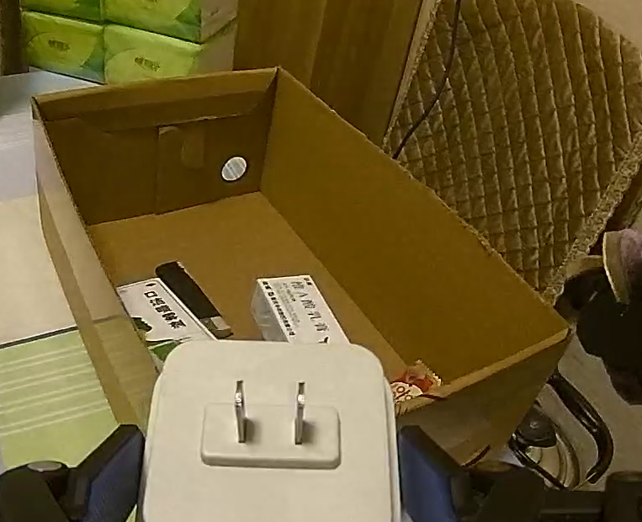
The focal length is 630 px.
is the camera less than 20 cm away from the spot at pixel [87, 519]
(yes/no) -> Yes.
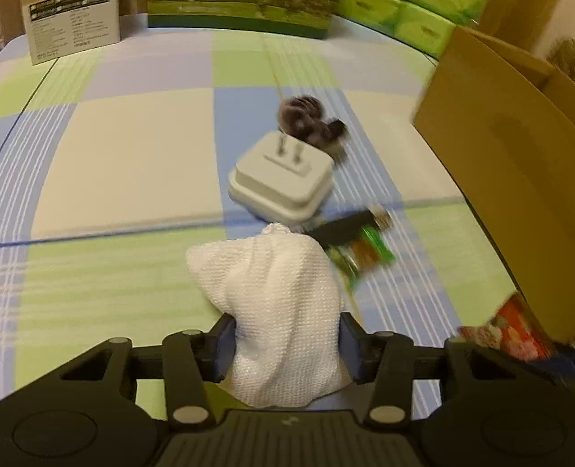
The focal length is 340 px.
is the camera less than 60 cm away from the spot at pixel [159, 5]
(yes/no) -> Yes.
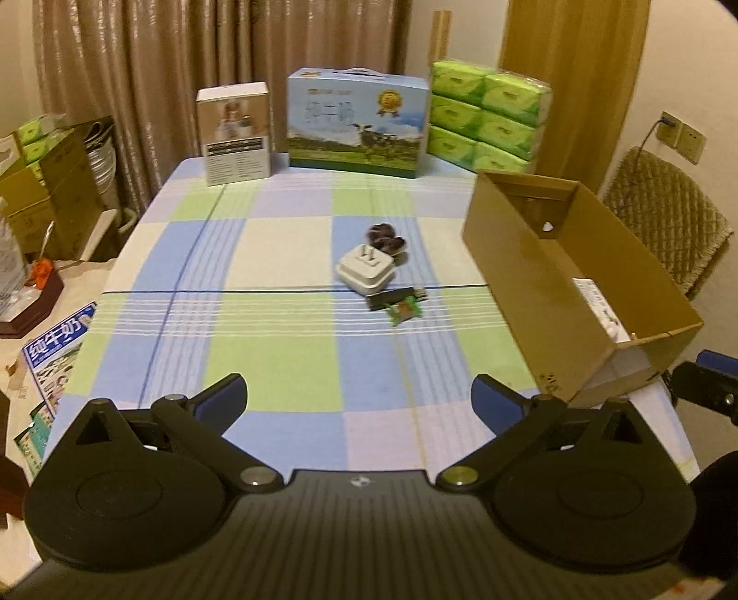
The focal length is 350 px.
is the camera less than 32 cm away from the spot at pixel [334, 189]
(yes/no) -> No.
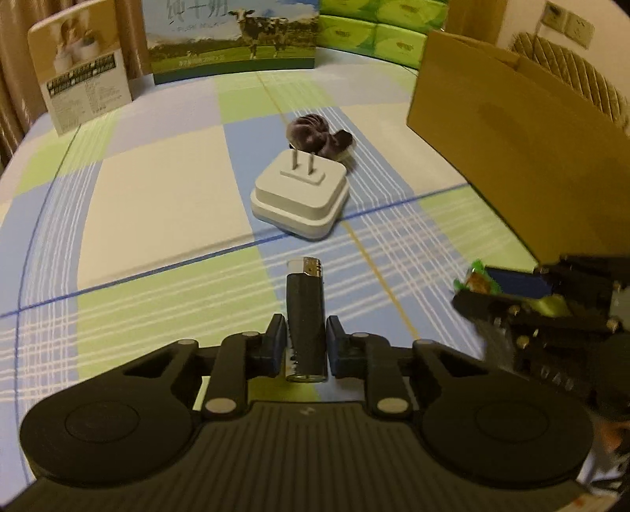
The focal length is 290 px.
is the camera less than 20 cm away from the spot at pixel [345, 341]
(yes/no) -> Yes.
